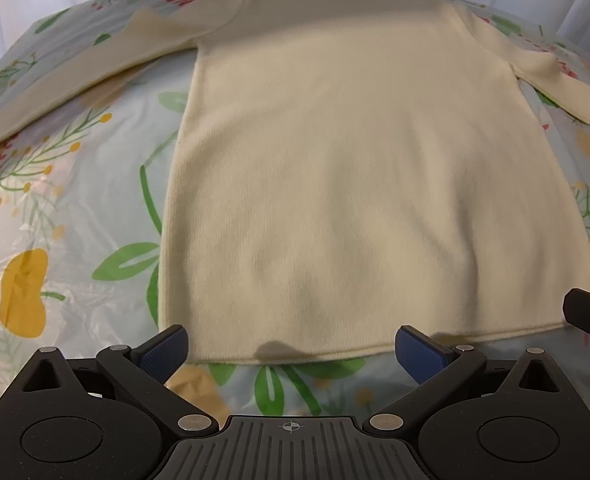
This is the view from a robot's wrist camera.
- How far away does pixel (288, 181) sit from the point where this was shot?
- 231 mm
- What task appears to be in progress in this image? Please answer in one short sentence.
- The robot appears to be preparing to fold or otherwise handle a cream-colored garment.
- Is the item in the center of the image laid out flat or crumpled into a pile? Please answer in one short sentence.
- The item is laid out flat.
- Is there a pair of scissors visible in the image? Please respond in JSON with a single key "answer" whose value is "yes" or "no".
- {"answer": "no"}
